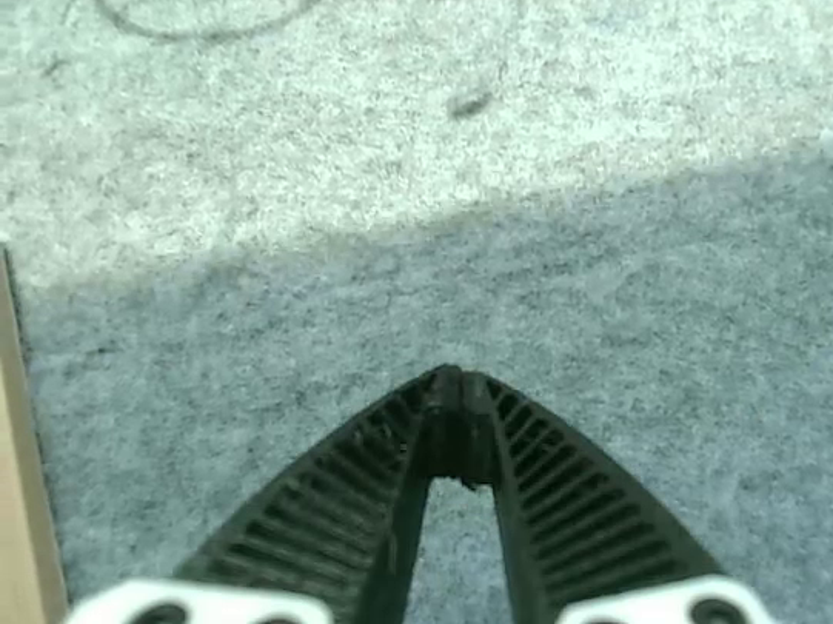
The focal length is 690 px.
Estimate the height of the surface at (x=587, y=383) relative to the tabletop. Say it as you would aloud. zero millimetres
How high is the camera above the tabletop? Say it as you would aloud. one hundred seventy-five millimetres
